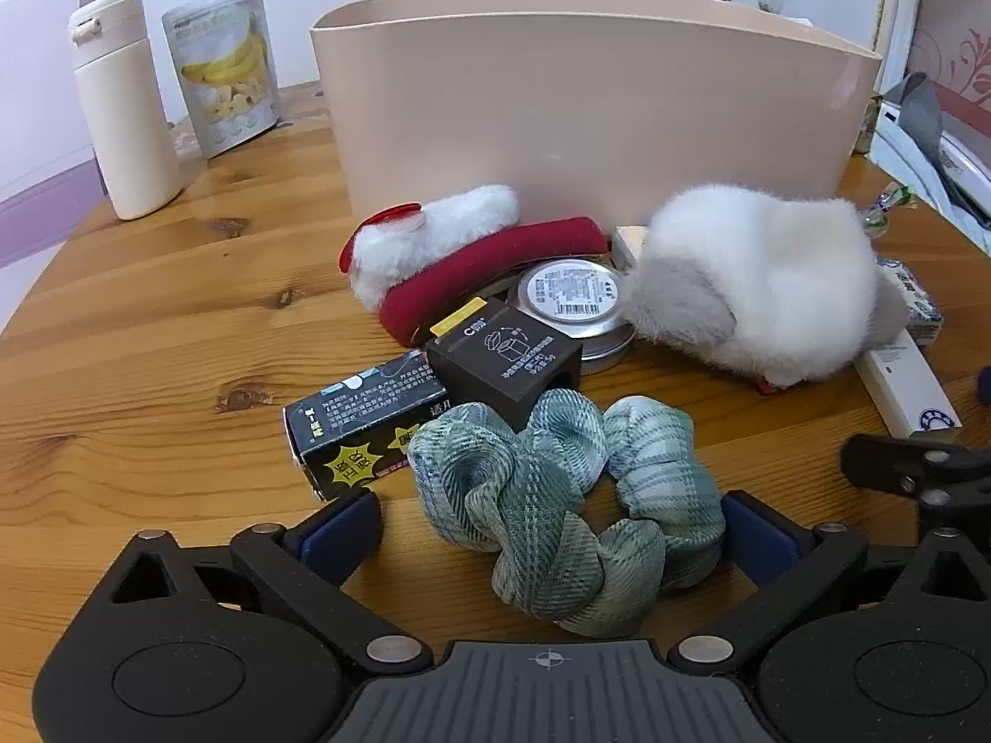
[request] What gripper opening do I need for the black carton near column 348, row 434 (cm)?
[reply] Something like 3 cm.
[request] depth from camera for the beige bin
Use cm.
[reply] That's 19 cm.
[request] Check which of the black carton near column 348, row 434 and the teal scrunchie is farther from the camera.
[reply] Looks like the black carton.
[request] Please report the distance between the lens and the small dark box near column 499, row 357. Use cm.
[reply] Roughly 16 cm from the viewpoint.
